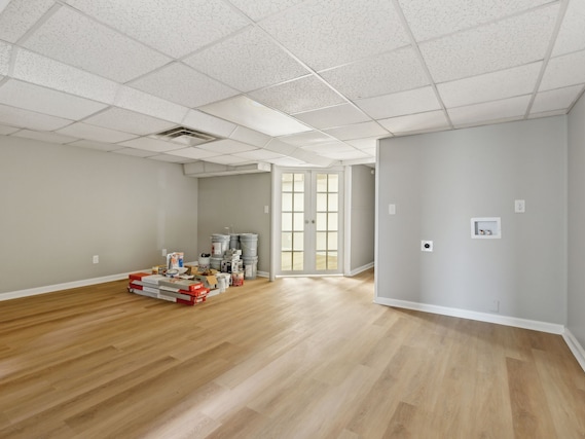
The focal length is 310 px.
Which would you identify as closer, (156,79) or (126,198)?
(156,79)

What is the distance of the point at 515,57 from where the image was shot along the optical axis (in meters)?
2.16

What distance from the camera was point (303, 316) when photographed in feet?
12.5

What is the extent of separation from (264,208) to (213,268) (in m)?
1.58

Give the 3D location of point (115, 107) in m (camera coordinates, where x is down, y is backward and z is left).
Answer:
(-1.05, -2.84, 1.66)

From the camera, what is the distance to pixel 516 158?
3.54 meters

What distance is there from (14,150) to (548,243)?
6820mm

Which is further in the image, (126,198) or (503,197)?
(126,198)

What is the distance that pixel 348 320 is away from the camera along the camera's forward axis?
3682 mm

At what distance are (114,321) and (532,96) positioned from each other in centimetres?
478

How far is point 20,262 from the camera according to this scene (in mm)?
4327

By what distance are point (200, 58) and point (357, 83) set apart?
124cm

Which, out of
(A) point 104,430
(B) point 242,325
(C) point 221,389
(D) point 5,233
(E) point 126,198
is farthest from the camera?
(E) point 126,198

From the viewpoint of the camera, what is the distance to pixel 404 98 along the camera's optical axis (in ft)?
9.41

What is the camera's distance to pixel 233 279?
5.44 meters

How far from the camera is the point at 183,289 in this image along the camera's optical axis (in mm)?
4228

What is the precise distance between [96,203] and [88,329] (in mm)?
2734

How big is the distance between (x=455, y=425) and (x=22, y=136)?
5.83 m

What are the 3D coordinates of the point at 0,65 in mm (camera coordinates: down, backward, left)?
(-1080, -2088, 2047)

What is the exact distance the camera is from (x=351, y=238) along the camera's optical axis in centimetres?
629

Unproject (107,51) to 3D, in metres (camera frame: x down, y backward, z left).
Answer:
(-1.16, -2.09, 1.28)

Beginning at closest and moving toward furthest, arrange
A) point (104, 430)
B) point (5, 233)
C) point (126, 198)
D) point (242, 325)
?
point (104, 430), point (242, 325), point (5, 233), point (126, 198)
